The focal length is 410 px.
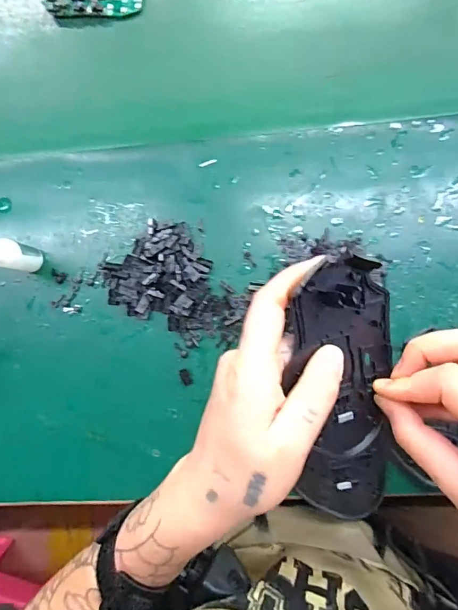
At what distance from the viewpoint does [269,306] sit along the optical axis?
22.0cm

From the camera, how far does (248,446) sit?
0.209 metres

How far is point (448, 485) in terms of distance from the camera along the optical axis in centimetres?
22.1

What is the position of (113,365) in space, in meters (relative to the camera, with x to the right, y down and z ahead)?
(-0.099, 0.051, 0.357)

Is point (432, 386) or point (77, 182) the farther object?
point (77, 182)

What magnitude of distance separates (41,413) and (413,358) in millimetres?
299

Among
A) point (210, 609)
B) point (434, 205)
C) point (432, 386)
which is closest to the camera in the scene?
point (432, 386)

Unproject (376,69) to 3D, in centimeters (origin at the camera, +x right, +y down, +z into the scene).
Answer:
(12.7, -20.3, 34.6)

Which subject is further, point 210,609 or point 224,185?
point 224,185

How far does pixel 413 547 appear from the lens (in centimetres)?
40.0

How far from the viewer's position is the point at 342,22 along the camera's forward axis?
35.7 cm

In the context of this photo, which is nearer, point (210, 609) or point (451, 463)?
point (451, 463)

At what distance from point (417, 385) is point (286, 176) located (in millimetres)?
204

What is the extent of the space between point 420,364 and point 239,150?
8.97 inches

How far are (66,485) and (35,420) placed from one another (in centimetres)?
6.0

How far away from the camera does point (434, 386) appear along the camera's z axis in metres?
0.212

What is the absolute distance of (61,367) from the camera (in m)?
0.361

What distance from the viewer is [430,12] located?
353mm

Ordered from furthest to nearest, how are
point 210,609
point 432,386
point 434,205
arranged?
point 434,205 > point 210,609 > point 432,386

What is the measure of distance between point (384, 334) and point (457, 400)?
56 millimetres

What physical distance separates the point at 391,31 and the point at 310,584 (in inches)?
17.10

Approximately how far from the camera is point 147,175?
358 mm

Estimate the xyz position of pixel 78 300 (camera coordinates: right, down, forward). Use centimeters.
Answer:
(-13.0, -0.4, 35.7)
